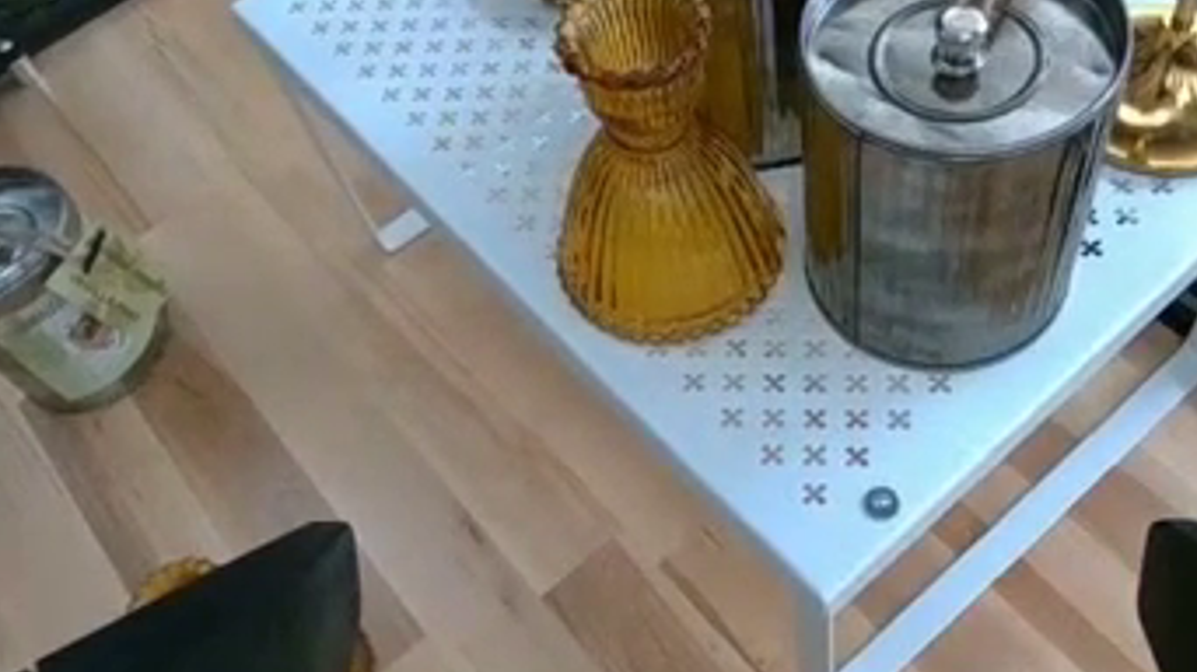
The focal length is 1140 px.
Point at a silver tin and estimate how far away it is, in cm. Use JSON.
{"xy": [950, 159], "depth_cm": 24.6}
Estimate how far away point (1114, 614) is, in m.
0.428
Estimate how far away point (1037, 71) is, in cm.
25.6
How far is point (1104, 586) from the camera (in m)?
0.434
